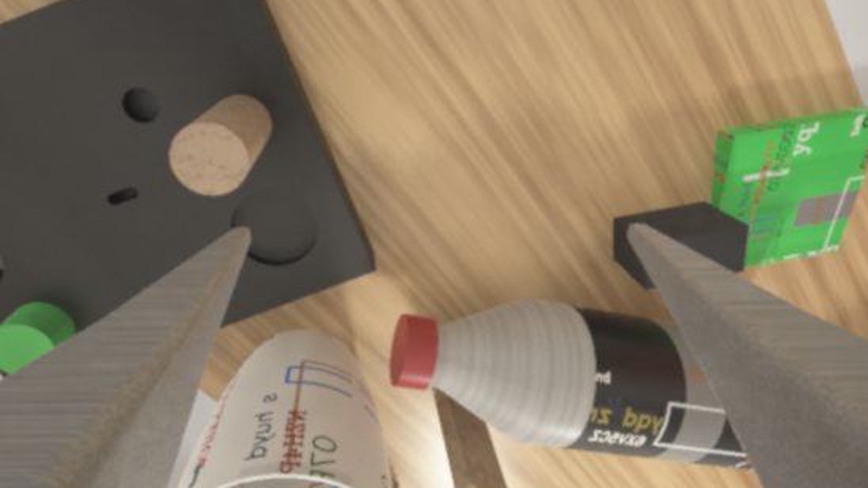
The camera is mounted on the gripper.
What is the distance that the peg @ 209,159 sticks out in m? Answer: 0.046
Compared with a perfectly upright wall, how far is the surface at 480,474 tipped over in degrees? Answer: 0
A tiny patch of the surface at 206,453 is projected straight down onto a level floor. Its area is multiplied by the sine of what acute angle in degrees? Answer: 3
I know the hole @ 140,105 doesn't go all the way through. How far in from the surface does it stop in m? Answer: 0.007
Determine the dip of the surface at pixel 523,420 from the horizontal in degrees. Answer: 28
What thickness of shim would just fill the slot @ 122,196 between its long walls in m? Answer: 0.005
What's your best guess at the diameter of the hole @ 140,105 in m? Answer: 0.013
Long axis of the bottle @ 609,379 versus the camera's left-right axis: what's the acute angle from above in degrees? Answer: 16
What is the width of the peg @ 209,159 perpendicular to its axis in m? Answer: 0.021
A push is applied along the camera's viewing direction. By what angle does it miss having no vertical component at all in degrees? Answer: 62
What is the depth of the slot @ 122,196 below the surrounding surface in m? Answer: 0.007
